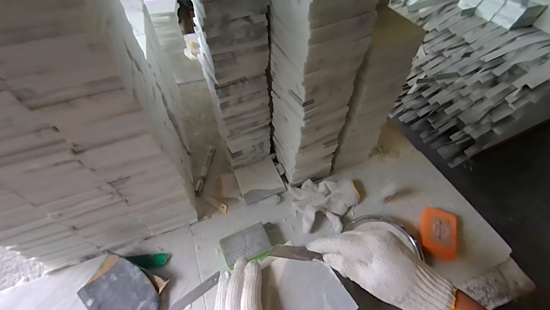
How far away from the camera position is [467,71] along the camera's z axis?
1.397 metres

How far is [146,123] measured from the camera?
1.175 feet

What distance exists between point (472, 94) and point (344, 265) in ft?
5.242

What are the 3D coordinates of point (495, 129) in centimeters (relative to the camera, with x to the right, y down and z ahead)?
(125.7, -14.7, 145.6)

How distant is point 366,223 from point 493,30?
1.439 metres

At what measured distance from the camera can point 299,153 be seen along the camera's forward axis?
19.57 inches

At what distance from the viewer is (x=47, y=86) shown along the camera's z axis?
0.877ft

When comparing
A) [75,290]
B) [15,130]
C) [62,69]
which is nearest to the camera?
[62,69]

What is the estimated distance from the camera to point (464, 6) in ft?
4.815

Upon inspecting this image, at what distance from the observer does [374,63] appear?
41.4cm

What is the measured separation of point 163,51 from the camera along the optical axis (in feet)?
2.585

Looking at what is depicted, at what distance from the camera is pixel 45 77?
10.27 inches

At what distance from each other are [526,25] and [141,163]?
6.286 feet

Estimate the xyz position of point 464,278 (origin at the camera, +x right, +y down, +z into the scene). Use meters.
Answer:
(0.370, 0.240, 0.497)

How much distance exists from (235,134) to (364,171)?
0.341m

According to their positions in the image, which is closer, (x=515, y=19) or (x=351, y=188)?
(x=351, y=188)

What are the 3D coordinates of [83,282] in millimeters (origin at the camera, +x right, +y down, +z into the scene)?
(-377, 251, 503)

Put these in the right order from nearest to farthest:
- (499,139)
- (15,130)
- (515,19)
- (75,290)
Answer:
(15,130), (75,290), (515,19), (499,139)

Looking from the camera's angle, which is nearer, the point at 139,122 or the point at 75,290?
the point at 139,122

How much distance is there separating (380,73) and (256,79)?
0.221 meters

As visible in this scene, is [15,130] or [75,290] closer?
[15,130]

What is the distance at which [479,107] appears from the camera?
4.555 feet

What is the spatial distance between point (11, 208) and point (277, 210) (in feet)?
1.472
